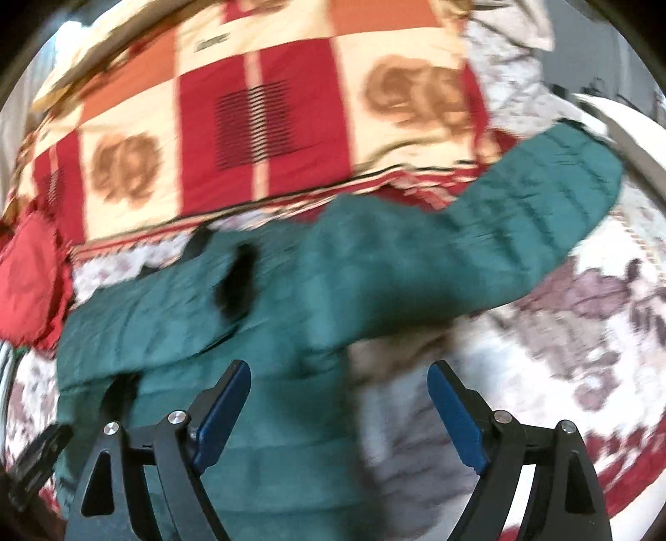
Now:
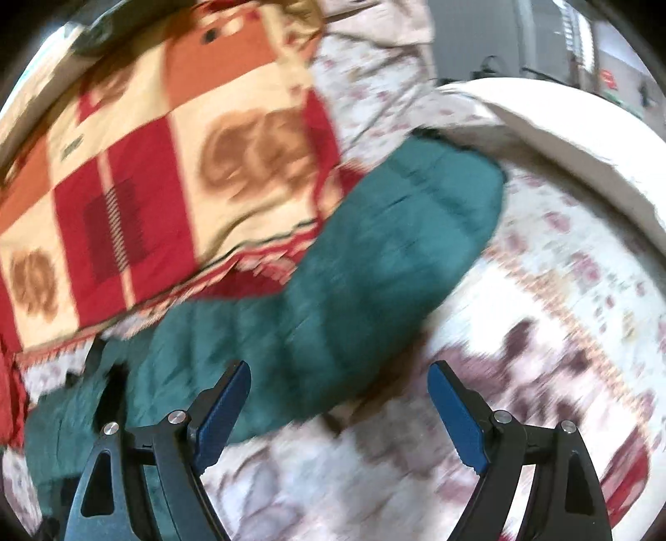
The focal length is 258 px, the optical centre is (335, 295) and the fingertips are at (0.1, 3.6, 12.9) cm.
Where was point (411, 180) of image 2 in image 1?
[566, 150]
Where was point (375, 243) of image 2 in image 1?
[544, 185]
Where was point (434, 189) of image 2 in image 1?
[582, 161]
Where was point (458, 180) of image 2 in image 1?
[598, 160]
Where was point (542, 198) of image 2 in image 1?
[637, 196]
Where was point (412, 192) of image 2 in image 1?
[568, 159]
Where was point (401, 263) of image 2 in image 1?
[564, 201]
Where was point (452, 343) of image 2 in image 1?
[593, 265]
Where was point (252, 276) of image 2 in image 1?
[403, 195]
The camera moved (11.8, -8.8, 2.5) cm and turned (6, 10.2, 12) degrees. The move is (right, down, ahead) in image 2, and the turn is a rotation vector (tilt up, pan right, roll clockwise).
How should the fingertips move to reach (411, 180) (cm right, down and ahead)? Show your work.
Match in image 1: (566, 150)
Lens distortion: too large to triangulate
Depth by eye ≈ 18.4 cm
Right of the camera ≈ 6.0 cm
Down from the camera ≈ -9.1 cm
From the fingertips = (right, down, depth) − fingertips = (6.0, -9.1, 18.4) − (0.1, 3.6, 12.9) = (5.9, -12.7, 5.5) cm
Between the fingers? no
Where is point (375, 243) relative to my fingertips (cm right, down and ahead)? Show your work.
Match in image 1: (544, 185)
Lens distortion: too large to triangulate
Depth by eye ≈ 19.8 cm
Right of the camera = (x − centre x) × depth / focal length = (375 − 335) × 19.8 / 258 = 3.1 cm
Down from the camera = (y − centre y) × depth / focal length = (243 − 295) × 19.8 / 258 = -4.0 cm
From the fingertips = (right, down, depth) − fingertips = (3.1, -4.0, 19.8) − (0.1, 3.6, 12.9) = (3.0, -7.6, 6.9) cm
Between the fingers? no
